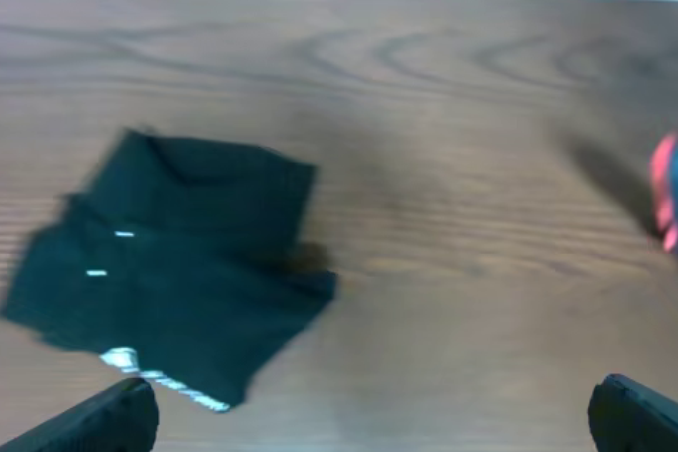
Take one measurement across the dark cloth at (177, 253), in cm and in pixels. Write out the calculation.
Physical span ≈ 22.0 cm
Edges: (62, 214), (326, 303)
Span in pixels = √((326 - 62)² + (303 - 214)²) = 279 px
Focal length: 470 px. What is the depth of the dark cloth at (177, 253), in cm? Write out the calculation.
Depth = focal length × physical span / span in pixels = 470 × 22.0 / 279 = 37.1 cm
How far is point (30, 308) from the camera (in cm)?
32.4
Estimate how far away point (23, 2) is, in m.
0.486
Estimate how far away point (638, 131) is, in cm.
50.2
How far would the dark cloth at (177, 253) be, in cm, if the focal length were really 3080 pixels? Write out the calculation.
Depth = focal length × physical span / span in pixels = 3080 × 22.0 / 279 = 242.9 cm
